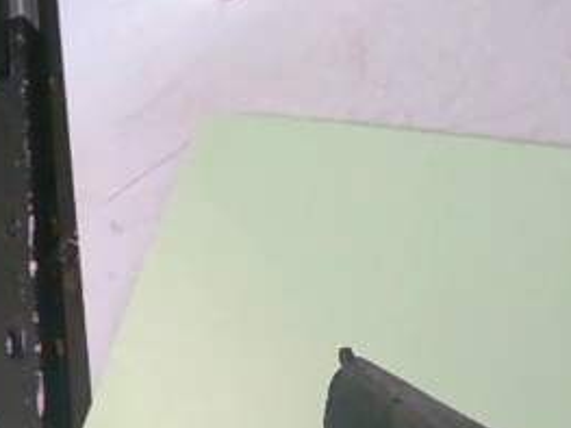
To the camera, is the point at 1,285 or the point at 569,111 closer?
the point at 569,111

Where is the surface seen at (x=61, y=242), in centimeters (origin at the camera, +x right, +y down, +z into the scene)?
(-12.7, 1.6, 52.3)

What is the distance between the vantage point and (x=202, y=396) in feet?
1.472

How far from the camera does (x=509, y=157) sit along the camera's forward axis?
45.4 cm

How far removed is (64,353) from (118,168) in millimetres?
107

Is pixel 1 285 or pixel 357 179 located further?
pixel 1 285

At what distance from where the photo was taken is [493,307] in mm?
427

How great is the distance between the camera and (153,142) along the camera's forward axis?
52.0 cm

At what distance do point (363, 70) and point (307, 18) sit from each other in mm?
48

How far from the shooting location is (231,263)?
474mm

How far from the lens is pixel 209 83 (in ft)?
1.718

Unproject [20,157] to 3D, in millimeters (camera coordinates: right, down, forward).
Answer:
(-158, -35, 545)

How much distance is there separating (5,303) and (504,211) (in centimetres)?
26.3

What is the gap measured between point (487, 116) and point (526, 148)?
0.025m

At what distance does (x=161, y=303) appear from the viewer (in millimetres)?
477

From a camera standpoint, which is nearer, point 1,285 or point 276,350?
point 276,350

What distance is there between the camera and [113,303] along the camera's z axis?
1.609 feet

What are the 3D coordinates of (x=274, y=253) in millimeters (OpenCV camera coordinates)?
(-7, 19, 469)

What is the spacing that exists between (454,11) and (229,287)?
0.569 ft

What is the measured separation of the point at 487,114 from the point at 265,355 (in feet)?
0.494

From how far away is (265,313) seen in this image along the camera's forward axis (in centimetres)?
45.7
